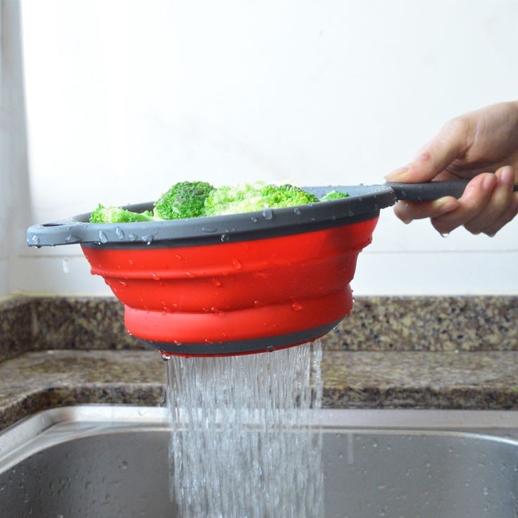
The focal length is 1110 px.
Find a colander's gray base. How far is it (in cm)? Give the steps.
Location: (243, 343)
Edge pixels: (142, 340), (339, 322)
Size in pixels = √((339 - 142)² + (340 - 322)²) = 198 px
True size ≈ 13.0 cm
Distance = focal length · true size / size in pixels = 1110 · 13.0 / 198 = 72.9 cm
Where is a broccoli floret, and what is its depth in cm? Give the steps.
Location: (254, 198)
Edge pixels: (205, 203), (314, 196)
Size in pixels = √((314 - 205)² + (203 - 196)²) = 109 px
True size ≈ 7.5 cm
Distance = focal length · true size / size in pixels = 1110 · 7.5 / 109 = 76.4 cm
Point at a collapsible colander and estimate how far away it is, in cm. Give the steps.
Location: (235, 269)
Edge pixels: (31, 245), (460, 192)
Size in pixels = √((460 - 31)² + (245 - 192)²) = 432 px
True size ≈ 27.8 cm
Distance = focal length · true size / size in pixels = 1110 · 27.8 / 432 = 71.4 cm
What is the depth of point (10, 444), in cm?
99.4
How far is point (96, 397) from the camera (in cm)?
107.4
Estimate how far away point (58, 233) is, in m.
0.706
